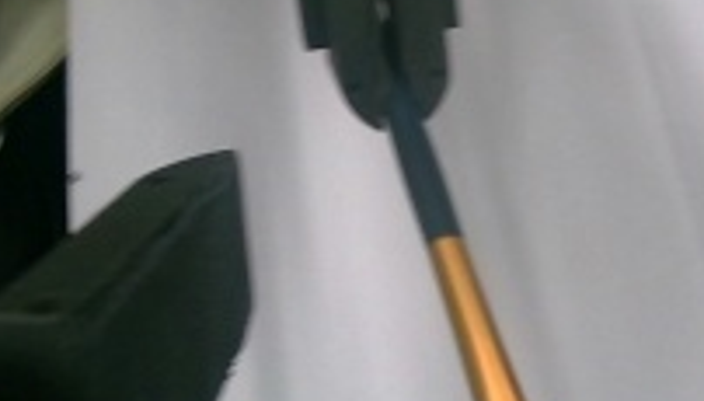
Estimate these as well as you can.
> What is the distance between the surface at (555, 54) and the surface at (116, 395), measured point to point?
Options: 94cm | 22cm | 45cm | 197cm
22cm
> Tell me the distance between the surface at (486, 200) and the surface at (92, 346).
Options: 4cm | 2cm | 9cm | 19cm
19cm
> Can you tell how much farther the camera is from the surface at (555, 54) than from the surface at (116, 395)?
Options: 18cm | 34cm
18cm
